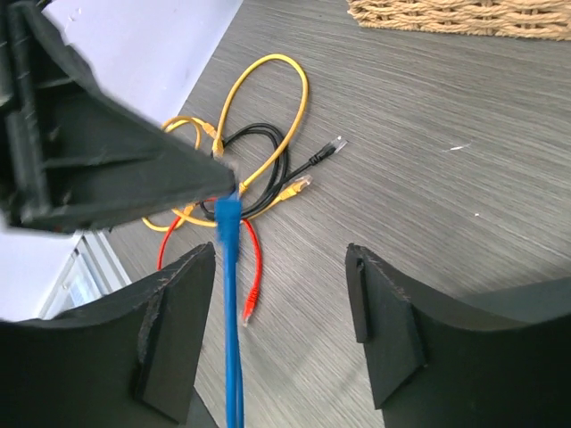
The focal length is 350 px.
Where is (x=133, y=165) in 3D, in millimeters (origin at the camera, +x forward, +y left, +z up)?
(162, 72, 22)

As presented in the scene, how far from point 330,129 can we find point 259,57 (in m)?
0.187

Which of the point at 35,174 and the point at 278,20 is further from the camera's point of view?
the point at 278,20

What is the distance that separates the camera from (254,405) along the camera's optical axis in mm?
359

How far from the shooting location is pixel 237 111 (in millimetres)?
492

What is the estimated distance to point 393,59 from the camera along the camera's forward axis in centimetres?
36.8

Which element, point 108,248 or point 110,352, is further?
point 108,248

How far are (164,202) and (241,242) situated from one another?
0.265 meters

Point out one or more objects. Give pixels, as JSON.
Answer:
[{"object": "blue cable", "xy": [233, 312]}]

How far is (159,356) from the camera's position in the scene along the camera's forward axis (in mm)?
89

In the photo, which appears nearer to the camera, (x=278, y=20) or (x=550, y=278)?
(x=550, y=278)

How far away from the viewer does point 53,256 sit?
2.125 ft

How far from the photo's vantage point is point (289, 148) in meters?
0.420

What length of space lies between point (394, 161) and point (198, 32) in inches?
18.14

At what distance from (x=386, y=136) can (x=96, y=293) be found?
1.716 ft

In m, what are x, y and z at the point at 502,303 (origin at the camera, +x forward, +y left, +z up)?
(0.239, -0.149, -0.062)

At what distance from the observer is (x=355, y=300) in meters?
0.145

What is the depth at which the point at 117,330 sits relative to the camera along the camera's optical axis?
0.068 meters
